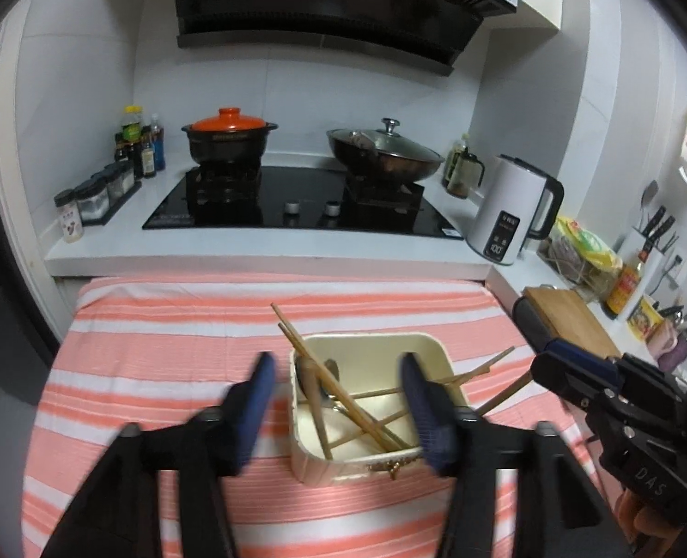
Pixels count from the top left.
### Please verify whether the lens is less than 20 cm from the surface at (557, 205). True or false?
False

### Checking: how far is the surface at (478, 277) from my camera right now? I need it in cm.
62 cm

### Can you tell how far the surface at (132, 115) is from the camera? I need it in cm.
61 cm

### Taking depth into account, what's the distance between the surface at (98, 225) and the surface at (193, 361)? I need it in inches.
18 in

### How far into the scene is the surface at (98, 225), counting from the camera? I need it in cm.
48 cm

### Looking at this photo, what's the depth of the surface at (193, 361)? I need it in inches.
14 in

